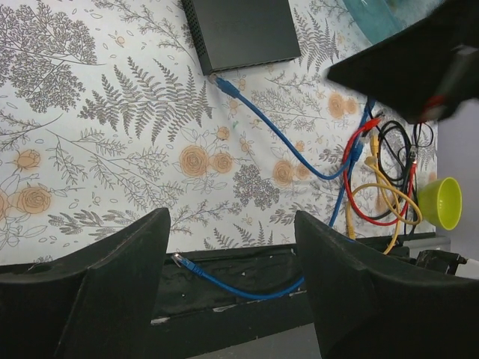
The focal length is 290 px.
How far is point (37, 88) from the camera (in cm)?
28.3
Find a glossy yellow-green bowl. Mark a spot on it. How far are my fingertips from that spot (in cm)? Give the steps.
Where the fingertips would meet: at (230, 217), depth ≈ 14.9 cm
Glossy yellow-green bowl: at (439, 198), depth ≈ 65.1 cm
Ahead = object depth − fingertip depth = 65.1 − 14.9 = 50.2 cm
Right of the fingertips ≈ 46.3 cm
Down from the fingertips ≈ 1.9 cm
Total distance = √(ahead² + right² + down²) = √(50.2² + 46.3² + 1.9²) = 68.3 cm
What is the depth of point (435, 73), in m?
0.19
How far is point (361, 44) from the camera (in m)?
0.55
